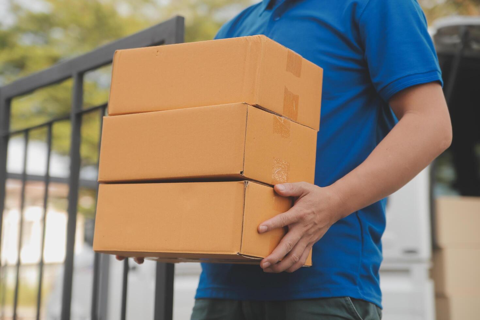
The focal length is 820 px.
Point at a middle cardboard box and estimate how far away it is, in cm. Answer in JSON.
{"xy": [208, 147], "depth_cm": 117.6}
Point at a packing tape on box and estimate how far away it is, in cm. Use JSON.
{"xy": [290, 104], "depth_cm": 123.9}
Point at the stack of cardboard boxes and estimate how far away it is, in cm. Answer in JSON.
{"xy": [205, 149], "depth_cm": 117.8}
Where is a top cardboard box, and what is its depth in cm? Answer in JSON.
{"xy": [216, 78], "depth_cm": 121.0}
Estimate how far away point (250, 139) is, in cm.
115.6
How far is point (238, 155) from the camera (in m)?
1.147
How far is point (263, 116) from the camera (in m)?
1.179
